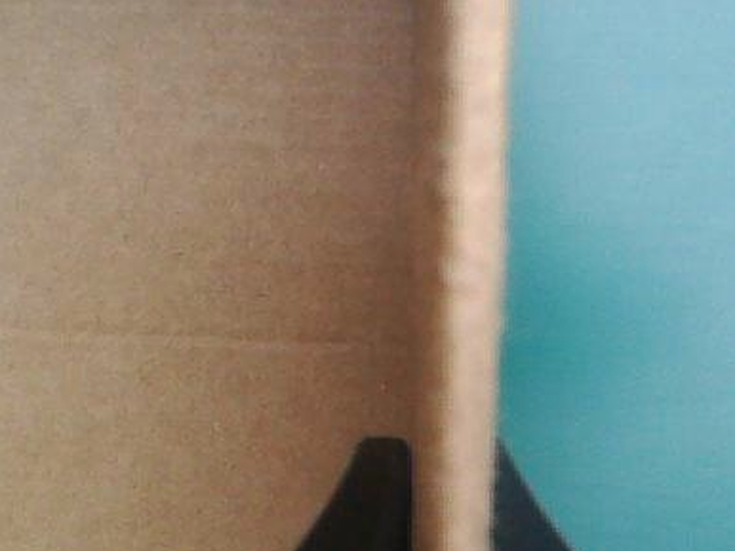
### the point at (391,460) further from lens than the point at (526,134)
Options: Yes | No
No

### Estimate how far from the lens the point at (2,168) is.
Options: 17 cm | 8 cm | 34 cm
17 cm

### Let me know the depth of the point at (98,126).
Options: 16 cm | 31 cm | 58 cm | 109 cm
16 cm

